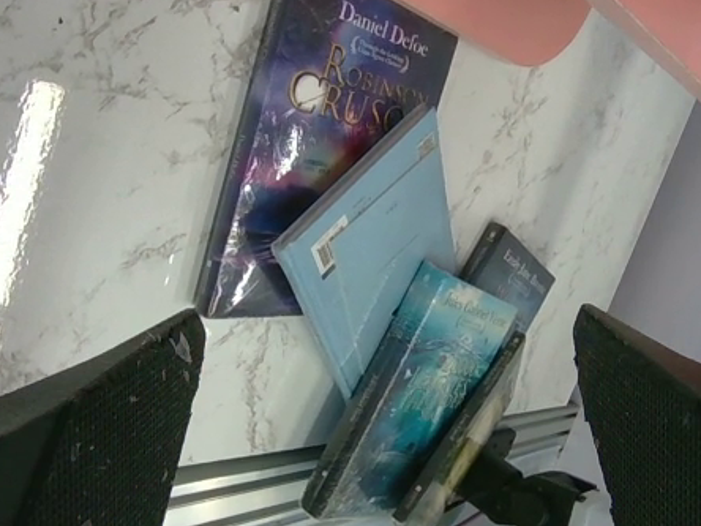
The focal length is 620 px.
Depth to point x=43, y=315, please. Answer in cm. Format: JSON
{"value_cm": 33.6}
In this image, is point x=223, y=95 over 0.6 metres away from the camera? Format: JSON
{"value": false}
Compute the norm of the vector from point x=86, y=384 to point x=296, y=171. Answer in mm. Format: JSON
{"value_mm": 293}
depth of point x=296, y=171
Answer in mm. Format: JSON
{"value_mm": 384}
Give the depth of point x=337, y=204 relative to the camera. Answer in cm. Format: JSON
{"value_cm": 37.6}
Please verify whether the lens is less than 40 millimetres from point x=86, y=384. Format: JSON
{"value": false}
